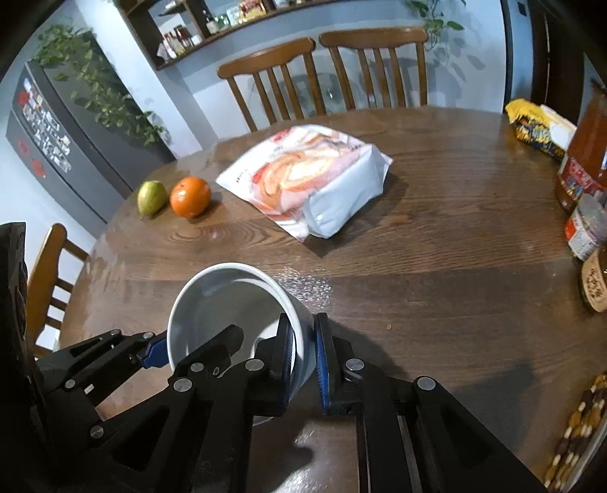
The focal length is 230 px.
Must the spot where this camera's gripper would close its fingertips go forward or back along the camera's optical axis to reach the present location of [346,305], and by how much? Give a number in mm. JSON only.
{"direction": "forward", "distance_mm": 54}

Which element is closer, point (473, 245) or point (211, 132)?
point (473, 245)

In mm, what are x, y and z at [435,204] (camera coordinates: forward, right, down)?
(206, 136, -56)

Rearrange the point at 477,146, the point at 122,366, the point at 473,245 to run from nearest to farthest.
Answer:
the point at 122,366, the point at 473,245, the point at 477,146

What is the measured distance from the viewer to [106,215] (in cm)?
105.2

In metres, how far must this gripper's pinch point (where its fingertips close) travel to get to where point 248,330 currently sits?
0.046

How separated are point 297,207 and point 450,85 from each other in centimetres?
123.8

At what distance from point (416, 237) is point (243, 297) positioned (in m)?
0.157

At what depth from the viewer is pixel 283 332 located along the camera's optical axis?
99 millimetres

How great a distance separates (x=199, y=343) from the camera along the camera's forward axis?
0.131m

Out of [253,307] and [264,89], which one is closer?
[253,307]

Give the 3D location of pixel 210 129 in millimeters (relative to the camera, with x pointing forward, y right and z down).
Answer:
(1187, -550, -794)

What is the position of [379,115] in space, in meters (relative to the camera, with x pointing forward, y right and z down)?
(0.326, 0.132, -0.245)

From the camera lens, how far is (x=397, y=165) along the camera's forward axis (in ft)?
0.820

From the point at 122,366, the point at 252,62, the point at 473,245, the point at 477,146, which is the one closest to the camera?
the point at 122,366

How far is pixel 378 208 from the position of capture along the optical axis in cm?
22.4

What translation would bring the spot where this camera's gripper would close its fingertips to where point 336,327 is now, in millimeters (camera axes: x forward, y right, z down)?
(47, 26, 16)

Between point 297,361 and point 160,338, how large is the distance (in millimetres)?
86

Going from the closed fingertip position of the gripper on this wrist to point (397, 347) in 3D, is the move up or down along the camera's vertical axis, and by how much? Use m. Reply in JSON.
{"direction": "down", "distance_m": 0.028}

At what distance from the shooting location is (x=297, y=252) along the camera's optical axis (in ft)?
0.739

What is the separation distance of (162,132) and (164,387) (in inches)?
54.04

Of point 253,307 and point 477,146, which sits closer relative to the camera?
point 253,307

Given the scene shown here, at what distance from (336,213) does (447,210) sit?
0.385 feet

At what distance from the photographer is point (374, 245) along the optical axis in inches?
8.02

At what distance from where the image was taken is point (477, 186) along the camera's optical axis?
0.658 feet

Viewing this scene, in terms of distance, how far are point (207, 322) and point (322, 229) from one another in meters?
0.120

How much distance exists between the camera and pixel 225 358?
0.114 metres
